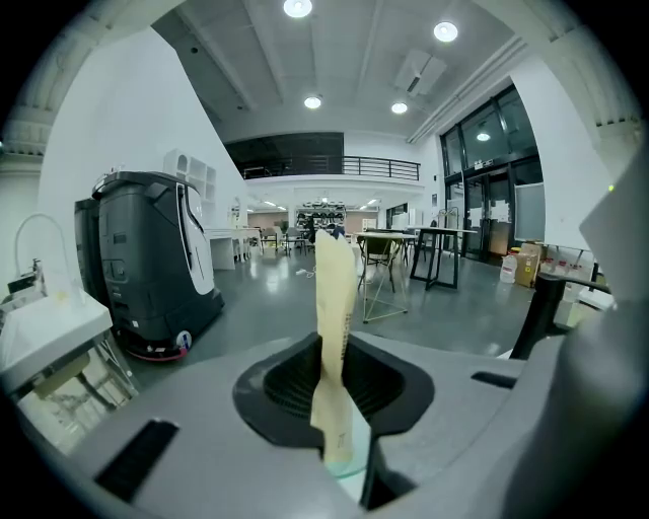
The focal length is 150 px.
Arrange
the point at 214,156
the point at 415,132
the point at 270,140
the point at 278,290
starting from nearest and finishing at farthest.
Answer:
the point at 278,290
the point at 214,156
the point at 415,132
the point at 270,140

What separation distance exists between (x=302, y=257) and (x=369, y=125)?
19.959 ft

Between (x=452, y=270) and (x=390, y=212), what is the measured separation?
6.081m

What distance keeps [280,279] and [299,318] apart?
110.8 centimetres

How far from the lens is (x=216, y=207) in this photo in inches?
97.16

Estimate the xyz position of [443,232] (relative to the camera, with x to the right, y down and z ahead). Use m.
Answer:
(1.400, -0.296, 1.541)

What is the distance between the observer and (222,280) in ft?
6.618

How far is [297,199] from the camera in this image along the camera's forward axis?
248.54 inches

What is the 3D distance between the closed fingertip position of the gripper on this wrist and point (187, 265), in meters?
1.117

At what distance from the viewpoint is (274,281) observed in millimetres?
2065

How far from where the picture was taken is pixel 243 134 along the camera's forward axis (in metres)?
5.038

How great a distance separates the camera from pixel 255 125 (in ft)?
16.111

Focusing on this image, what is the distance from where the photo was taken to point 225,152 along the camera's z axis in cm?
268.1

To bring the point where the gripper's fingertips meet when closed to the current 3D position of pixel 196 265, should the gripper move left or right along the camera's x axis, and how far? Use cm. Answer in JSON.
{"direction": "left", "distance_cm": 89.7}

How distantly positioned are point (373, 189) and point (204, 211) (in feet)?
18.608

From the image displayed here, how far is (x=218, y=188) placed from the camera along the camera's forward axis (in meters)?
2.498

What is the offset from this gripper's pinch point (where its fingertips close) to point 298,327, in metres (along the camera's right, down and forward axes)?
(-0.207, 0.467, 0.948)

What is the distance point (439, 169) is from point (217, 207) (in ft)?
22.747

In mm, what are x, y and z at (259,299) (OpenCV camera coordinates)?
(-694, 440, 1491)

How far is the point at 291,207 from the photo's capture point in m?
5.851

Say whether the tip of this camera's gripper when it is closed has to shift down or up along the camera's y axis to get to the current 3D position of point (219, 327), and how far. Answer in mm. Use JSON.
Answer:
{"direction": "down", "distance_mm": 480}

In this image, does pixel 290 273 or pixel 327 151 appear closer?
pixel 290 273

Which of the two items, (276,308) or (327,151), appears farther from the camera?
(327,151)

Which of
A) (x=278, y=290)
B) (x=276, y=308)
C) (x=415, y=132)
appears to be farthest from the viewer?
(x=415, y=132)

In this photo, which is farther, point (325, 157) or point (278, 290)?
point (325, 157)

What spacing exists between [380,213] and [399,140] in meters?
3.846

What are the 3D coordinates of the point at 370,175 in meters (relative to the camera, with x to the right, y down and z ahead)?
(1.771, -3.225, 5.479)
